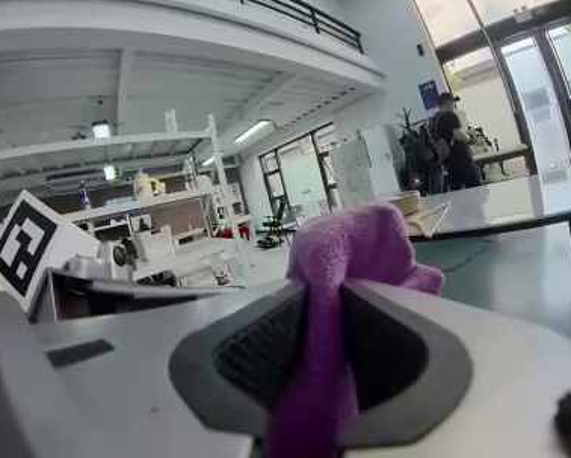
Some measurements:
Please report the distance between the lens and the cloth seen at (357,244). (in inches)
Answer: 4.6
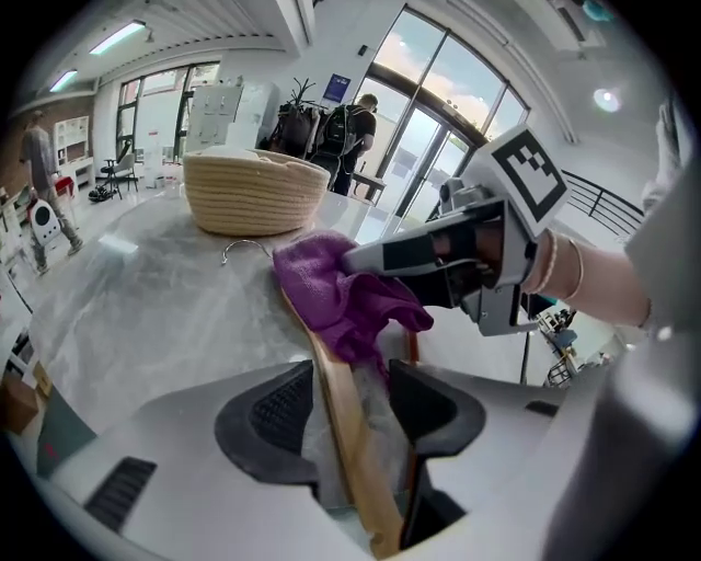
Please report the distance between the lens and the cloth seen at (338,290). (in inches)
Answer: 4.9
